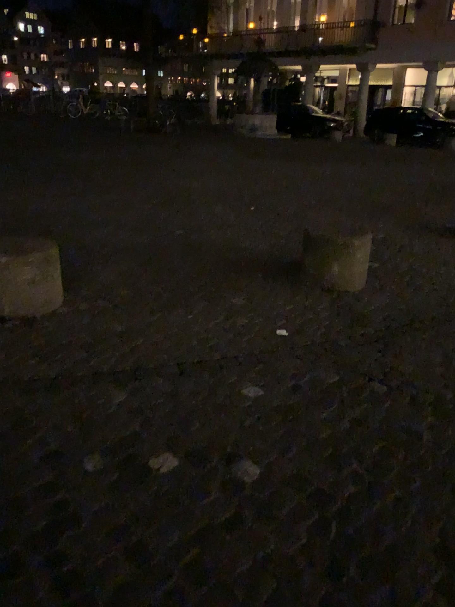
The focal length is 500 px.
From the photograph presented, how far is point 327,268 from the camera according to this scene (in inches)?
140

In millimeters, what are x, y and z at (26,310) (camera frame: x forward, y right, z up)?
(3064, -1224, -84)

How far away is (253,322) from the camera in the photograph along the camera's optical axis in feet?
10.2

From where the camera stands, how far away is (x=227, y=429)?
2.08m

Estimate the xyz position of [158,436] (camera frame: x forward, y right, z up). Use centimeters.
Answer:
(202, -27, -56)

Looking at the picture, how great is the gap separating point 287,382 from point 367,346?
2.16 feet

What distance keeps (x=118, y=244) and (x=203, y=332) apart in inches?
73.3

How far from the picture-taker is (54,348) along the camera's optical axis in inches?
108

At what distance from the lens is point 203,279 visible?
3.73 metres

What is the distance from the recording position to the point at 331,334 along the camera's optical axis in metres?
3.00

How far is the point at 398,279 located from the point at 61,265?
2.61 meters

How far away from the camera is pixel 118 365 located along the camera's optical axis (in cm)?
259

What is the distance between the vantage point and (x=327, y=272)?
3582mm

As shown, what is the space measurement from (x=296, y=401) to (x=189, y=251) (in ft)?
7.59

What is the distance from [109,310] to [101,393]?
959 millimetres

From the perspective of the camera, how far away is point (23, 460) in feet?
6.19

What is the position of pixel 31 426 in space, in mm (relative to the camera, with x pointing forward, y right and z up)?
(2078, -810, -538)
